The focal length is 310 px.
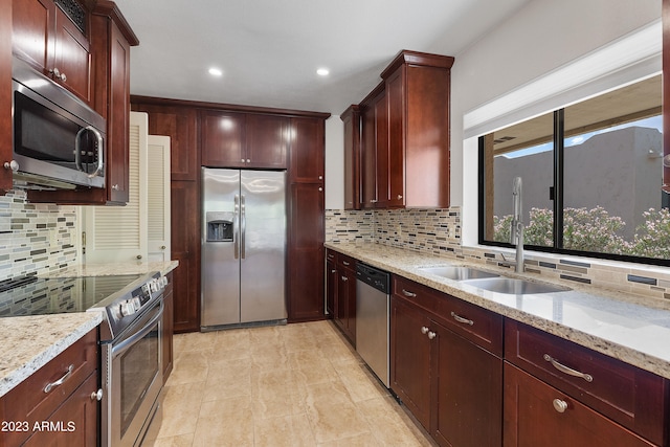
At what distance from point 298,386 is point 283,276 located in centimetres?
146

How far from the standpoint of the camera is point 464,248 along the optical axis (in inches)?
93.6

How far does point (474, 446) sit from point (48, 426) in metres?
1.52

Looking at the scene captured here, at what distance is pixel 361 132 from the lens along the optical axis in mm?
3463

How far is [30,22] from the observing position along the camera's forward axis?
1319mm

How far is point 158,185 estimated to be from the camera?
292 cm

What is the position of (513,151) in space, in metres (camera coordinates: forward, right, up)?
(2.29, 1.31, 0.53)

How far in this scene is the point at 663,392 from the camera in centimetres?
74

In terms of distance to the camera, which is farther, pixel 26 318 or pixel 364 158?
pixel 364 158

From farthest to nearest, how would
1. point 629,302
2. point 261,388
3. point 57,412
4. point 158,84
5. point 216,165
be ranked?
point 216,165
point 158,84
point 261,388
point 629,302
point 57,412

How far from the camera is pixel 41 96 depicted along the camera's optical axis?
1.24 metres

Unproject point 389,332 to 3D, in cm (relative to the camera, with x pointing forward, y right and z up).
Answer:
(212, 37, -74)

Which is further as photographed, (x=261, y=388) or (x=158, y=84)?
(x=158, y=84)

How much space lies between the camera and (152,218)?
2908 mm

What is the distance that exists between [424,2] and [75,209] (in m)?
2.74

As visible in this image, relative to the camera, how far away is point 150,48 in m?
2.28

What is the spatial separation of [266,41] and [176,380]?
2604 mm

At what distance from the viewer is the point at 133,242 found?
2.57 m

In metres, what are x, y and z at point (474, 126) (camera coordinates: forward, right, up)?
(2.31, 1.04, 0.72)

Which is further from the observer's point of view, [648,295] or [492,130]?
[492,130]

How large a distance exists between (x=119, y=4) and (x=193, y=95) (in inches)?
54.7

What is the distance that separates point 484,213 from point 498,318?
4.69 feet

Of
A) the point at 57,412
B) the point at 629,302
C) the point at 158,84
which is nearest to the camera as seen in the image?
the point at 57,412
